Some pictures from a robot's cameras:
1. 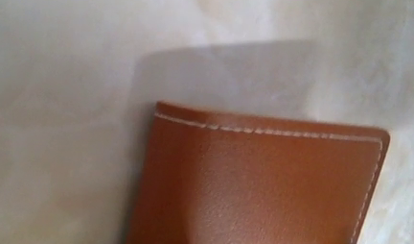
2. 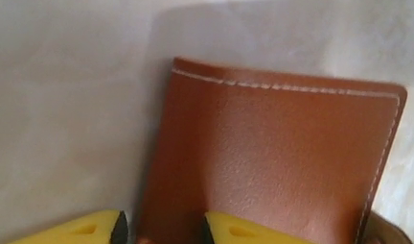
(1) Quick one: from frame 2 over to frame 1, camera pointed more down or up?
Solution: Up
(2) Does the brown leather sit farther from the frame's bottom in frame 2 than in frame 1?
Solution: Yes
